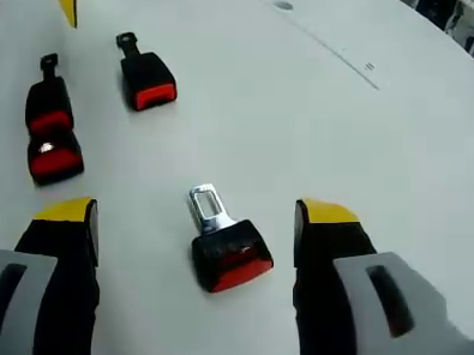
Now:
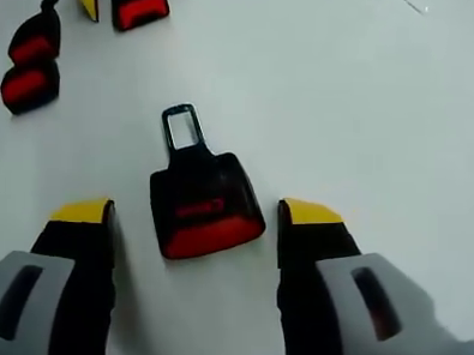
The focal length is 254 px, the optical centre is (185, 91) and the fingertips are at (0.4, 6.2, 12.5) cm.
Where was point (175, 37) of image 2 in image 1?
[183, 123]
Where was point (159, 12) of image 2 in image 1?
[168, 97]
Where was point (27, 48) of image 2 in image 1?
[45, 121]
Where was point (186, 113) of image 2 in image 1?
[208, 192]
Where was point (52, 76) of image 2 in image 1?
[76, 151]
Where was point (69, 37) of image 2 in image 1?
[79, 107]
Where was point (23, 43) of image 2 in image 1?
[40, 116]
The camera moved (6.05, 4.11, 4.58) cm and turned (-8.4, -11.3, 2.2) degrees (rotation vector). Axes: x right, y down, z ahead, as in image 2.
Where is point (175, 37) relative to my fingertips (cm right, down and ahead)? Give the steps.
Same point in image 1: (183, 123)
Lens distortion: small
Without the rotation = (183, 123) rotated by (8.4, 11.3, -2.2) degrees = (234, 85)
Parallax in x = 234 - 175 = 59 px
Pixels from centre = 234 - 185 = 49 px
Depth = (focal length * move right - pixels from centre * move ahead) / parallax = (254 * 6.05 - 49 * 4.58) / 59 = (1536.7 - 224.42) / 59 = 1312.28 / 59 = 22.2 cm
Right of the camera = (x - centre x) * depth / focal length = (175 - 185) * 22.2 / 254 = -0.9 cm
Down from the camera = (y - centre y) * depth / focal length = (37 - 91) * 22.2 / 254 = -4.7 cm
Offset = (right, down, depth) - fingertips = (-0.9, -4.7, 22.2) - (0.4, 6.2, 12.5) = (-1.3, -10.9, 9.7) cm
Between the fingers? no
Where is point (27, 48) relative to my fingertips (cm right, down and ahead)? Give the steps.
Same point in image 1: (45, 121)
Lens distortion: too large to triangulate
Depth by eye: about 20.6 cm
Right of the camera: about -15.1 cm
Down from the camera: about -4.1 cm
Offset = (right, down, depth) - fingertips = (-15.1, -4.1, 20.6) - (0.4, 6.2, 12.5) = (-15.5, -10.3, 8.1) cm
Between the fingers? no
